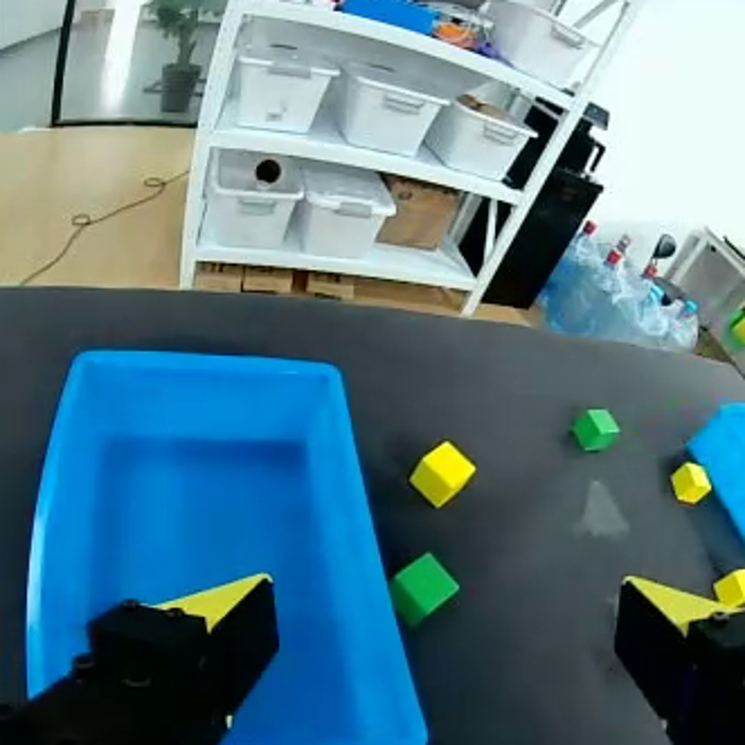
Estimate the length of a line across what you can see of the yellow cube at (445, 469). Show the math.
Physical size ≈ 4.2 cm
Edge pixels: (422, 494), (463, 452)
Apparent size = √((463 - 422)² + (494 - 452)²) = 59 px
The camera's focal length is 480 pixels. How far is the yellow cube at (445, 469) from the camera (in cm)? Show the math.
Distance from the camera = focal length × physical size / apparent size = 480 × 4.2 / 59 = 34.2 cm
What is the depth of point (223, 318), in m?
0.382
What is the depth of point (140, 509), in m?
0.244
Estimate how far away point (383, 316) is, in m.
0.470
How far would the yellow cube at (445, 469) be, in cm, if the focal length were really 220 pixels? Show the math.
Distance from the camera = focal length × physical size / apparent size = 220 × 4.2 / 59 = 15.7 cm
